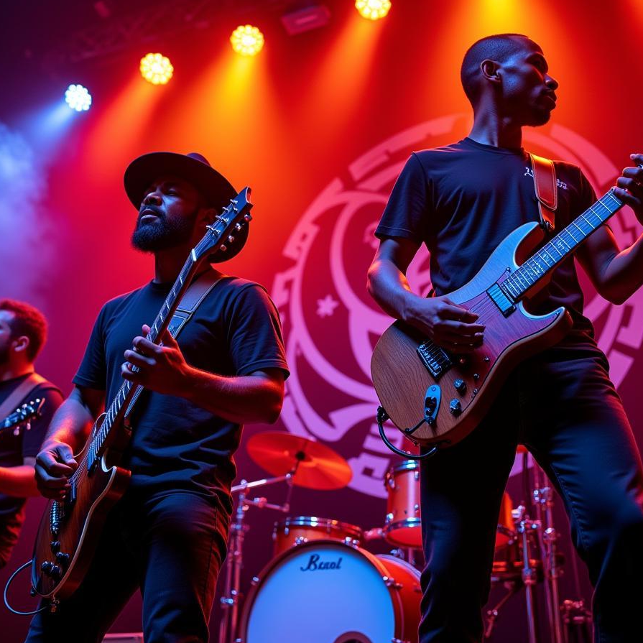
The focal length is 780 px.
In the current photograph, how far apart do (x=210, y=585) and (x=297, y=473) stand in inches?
134

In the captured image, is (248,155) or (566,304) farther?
(248,155)

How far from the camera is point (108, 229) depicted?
7.60 m

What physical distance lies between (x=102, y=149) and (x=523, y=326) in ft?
22.1

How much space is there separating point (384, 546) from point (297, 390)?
1426 mm

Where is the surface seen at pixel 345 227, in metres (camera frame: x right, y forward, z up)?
(0.20, 6.70, 0.81)

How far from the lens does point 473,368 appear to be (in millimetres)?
2195

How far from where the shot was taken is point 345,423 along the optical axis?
622 cm

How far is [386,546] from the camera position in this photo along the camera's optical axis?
5.88 metres

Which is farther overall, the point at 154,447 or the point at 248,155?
the point at 248,155

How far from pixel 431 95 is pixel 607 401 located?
517 cm

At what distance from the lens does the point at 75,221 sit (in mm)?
7674

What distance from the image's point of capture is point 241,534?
5595mm

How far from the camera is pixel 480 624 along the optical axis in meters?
2.10

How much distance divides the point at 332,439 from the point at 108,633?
222cm

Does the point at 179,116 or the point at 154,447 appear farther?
the point at 179,116

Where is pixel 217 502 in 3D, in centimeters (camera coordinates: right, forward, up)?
(-33, 246, -57)

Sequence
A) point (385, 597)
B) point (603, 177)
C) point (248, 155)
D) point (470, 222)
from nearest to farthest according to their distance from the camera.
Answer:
point (470, 222) → point (385, 597) → point (603, 177) → point (248, 155)

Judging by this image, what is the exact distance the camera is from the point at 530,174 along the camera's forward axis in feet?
8.45

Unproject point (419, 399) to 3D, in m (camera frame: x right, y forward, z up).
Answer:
(0.28, 2.27, -0.23)

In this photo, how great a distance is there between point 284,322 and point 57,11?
4102 millimetres

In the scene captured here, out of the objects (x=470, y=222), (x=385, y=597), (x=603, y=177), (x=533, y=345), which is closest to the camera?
(x=533, y=345)

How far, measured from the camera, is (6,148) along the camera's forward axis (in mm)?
7743
